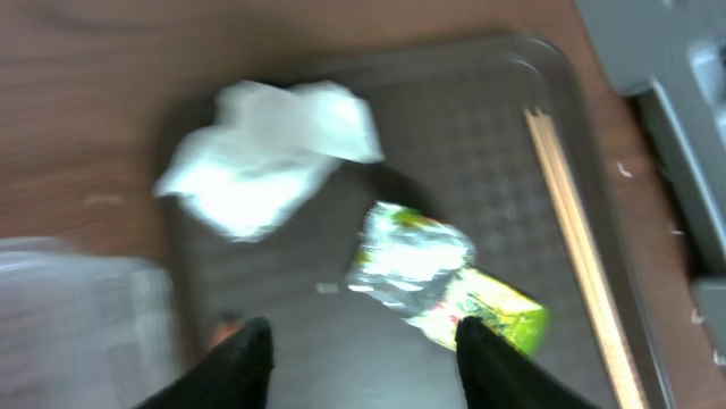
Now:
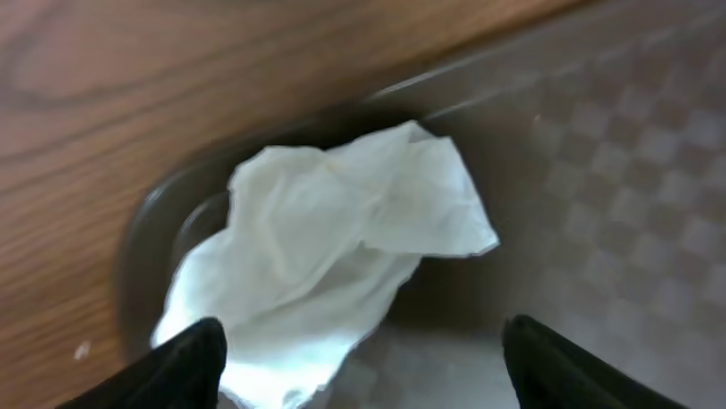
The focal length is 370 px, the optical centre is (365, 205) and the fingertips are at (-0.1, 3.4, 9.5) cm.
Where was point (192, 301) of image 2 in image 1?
[192, 160]
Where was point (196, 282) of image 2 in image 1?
[195, 150]
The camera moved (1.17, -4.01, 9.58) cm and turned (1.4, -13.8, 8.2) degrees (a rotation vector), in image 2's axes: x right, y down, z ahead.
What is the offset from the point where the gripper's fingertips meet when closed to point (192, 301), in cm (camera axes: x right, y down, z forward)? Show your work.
Same point in image 1: (192, 160)
Lens distortion: small
With the camera's turn undone = (192, 160) rotated by (-1.4, 13.8, -8.2) degrees = (288, 189)
Parallax in y = 189 - 301 = -112 px
Pixels from centre = 189 - 205 = -16 px
Depth = (focal length · move down - pixels from centre · move ahead) / parallax = (370 · (-4.01) - (-16) · 9.58) / (-112) = (-1483.7 - (-153.28)) / (-112) = -1330.42 / (-112) = 11.9 cm
Right of the camera = (x - centre x) · depth / focal length = (192 - 365) · 11.9 / 370 = -5.6 cm
Down from the camera = (y - centre y) · depth / focal length = (301 - 205) · 11.9 / 370 = 3.1 cm
Offset = (right, down, depth) - fingertips = (-5.6, 3.1, 11.9) - (-0.1, 3.4, 9.5) = (-5.5, -0.3, 2.4) cm
Between the fingers? no
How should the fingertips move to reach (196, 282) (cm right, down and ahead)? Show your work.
Same point in image 1: (195, 150)
Lens distortion: small
With the camera's turn undone = (195, 150) rotated by (-1.4, 13.8, -8.2) degrees = (289, 180)
Parallax in y = 180 - 282 = -102 px
Pixels from centre = 180 - 205 = -25 px
Depth = (focal length · move down - pixels from centre · move ahead) / parallax = (370 · (-4.01) - (-25) · 9.58) / (-102) = (-1483.7 - (-239.5)) / (-102) = -1244.2 / (-102) = 12.2 cm
Right of the camera = (x - centre x) · depth / focal length = (196 - 365) · 12.2 / 370 = -5.6 cm
Down from the camera = (y - centre y) · depth / focal length = (282 - 205) · 12.2 / 370 = 2.5 cm
Offset = (right, down, depth) - fingertips = (-5.6, 2.5, 12.2) - (-0.1, 3.4, 9.5) = (-5.5, -0.9, 2.7) cm
Between the fingers? no
